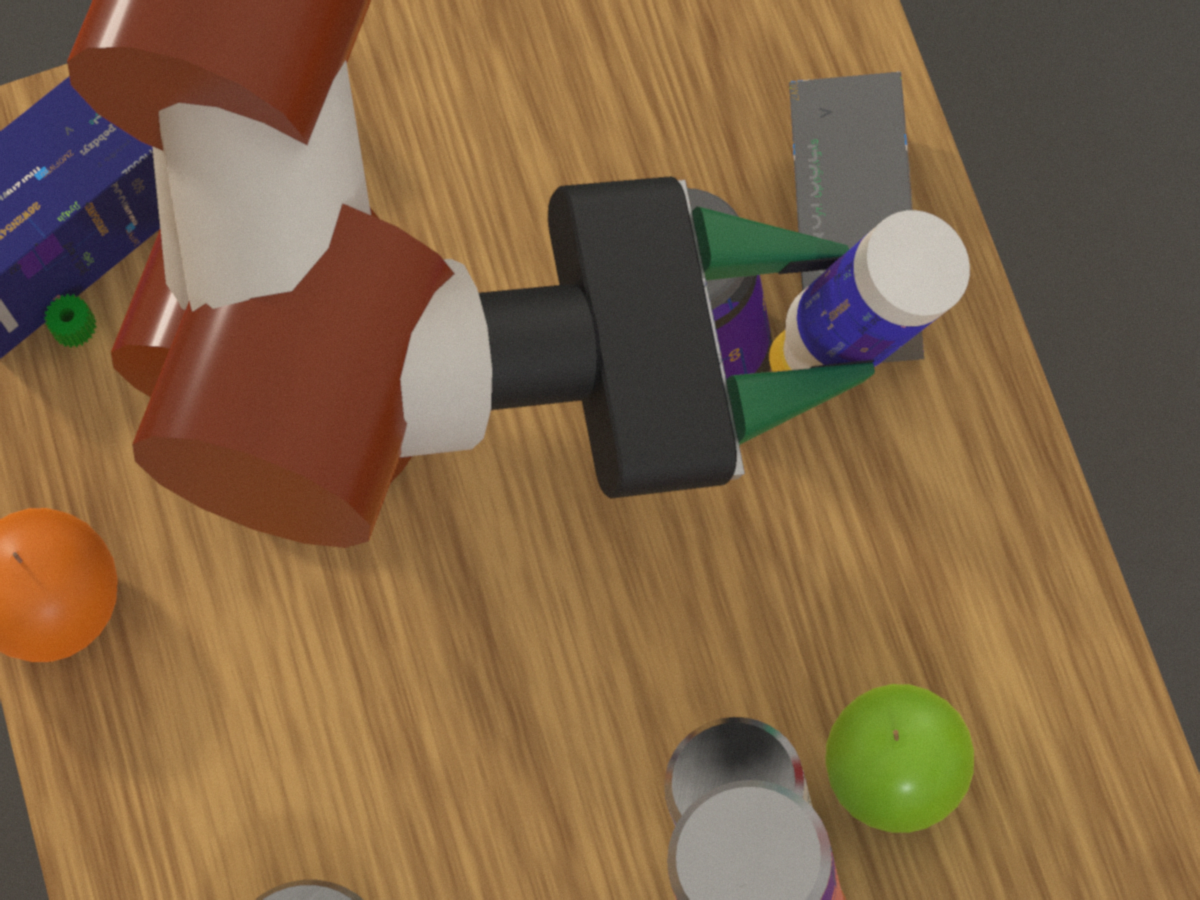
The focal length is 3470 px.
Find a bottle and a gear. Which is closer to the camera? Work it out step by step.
Bottle: at (875, 295), depth ≈ 143.0 cm
Gear: at (70, 321), depth ≈ 188.1 cm
Compare the depths: 143.0 < 188.1
Closer to the camera: bottle
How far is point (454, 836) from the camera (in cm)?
176.4
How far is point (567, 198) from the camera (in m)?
1.457
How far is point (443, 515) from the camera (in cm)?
183.0
